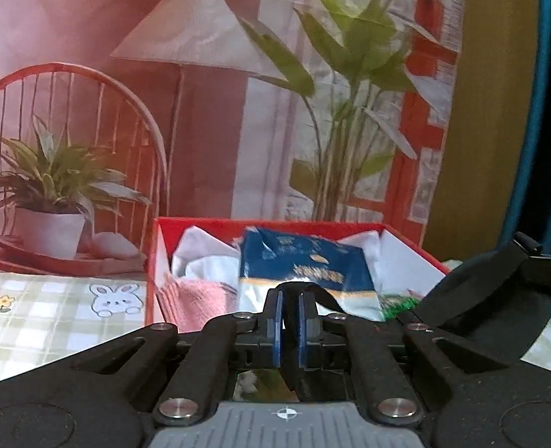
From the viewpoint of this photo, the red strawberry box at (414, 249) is 16.6 inches away.
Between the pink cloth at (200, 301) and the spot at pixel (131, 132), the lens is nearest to the pink cloth at (200, 301).
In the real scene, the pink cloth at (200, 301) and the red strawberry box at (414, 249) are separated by 10.1 inches, point to point.
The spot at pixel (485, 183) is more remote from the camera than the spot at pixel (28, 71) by 10.3 inches.
